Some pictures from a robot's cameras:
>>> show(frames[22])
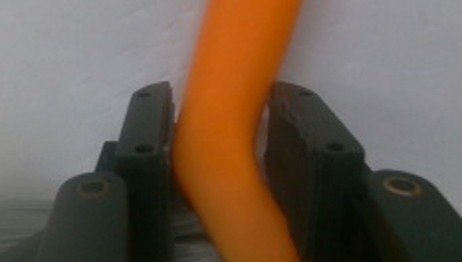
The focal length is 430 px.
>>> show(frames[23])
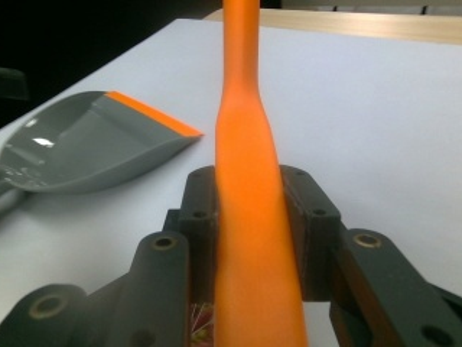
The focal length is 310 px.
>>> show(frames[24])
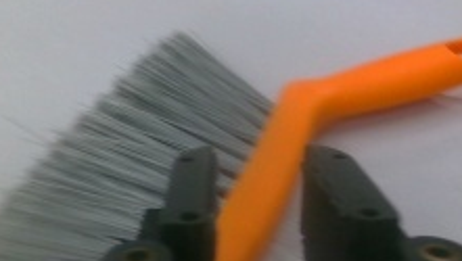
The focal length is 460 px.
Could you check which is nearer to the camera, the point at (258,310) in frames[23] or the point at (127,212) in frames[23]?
the point at (258,310) in frames[23]
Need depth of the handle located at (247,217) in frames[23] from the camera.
8.4 cm
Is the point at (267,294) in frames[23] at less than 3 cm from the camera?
no
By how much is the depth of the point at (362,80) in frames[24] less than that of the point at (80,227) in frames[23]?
5.9 cm
